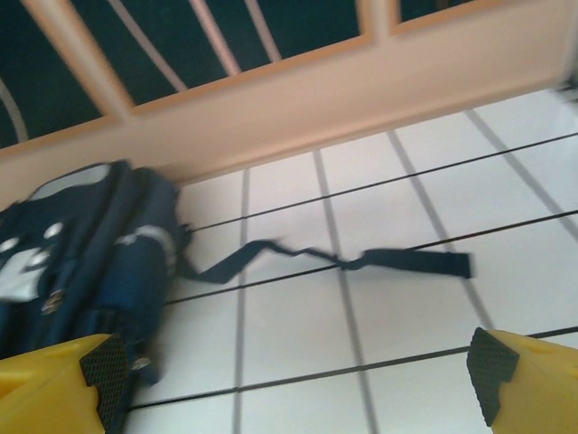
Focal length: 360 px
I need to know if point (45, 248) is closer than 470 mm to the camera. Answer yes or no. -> Yes.
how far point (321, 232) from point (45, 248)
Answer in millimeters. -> 262
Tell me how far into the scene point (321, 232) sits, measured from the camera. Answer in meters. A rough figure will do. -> 0.38
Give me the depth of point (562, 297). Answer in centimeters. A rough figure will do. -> 27
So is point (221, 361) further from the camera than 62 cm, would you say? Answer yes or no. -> No.
